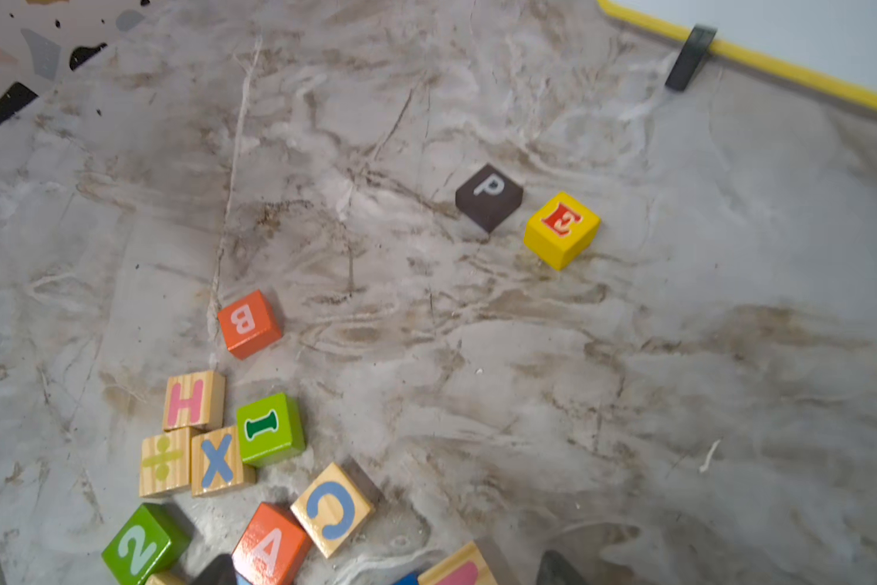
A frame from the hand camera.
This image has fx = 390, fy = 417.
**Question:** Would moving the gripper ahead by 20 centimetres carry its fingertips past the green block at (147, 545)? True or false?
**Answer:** True.

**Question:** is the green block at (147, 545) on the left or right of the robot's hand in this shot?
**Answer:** Left.

